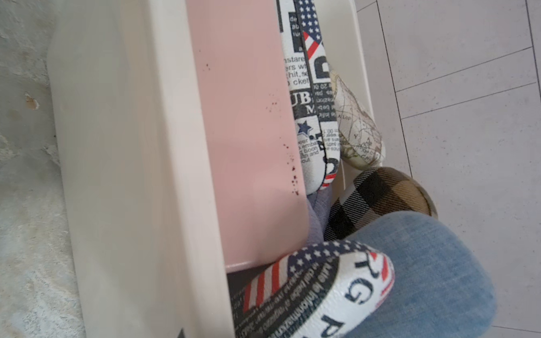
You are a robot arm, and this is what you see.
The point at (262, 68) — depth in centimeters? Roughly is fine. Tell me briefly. 14 cm or so.
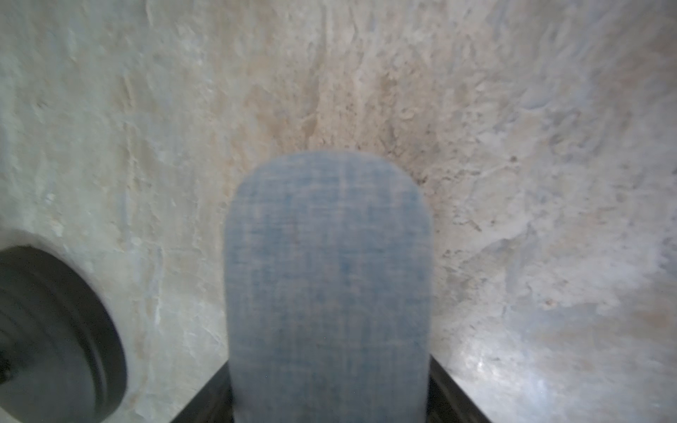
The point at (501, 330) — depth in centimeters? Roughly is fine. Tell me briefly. 8 cm or so.
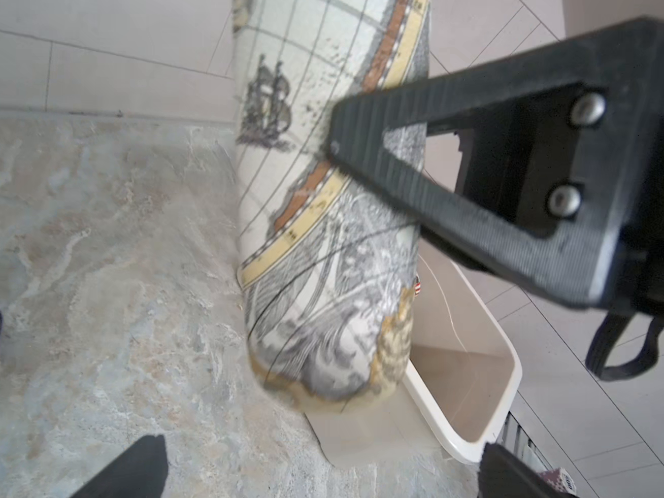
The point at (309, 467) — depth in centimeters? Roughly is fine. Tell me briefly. 36 cm or so.
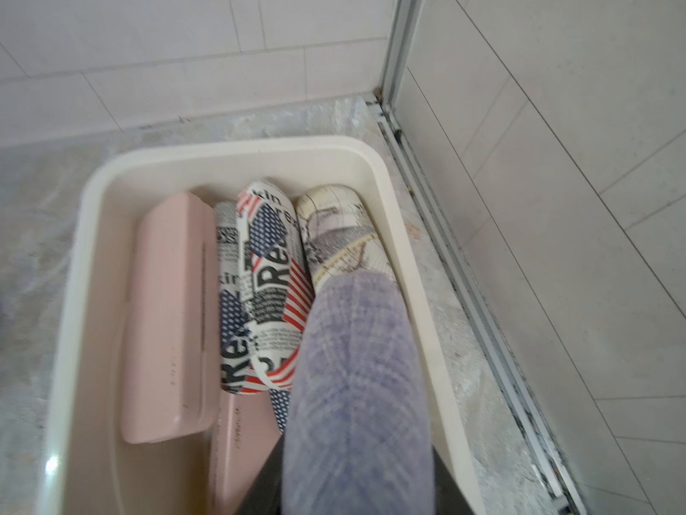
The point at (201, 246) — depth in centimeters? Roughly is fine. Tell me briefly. 22 cm or so.
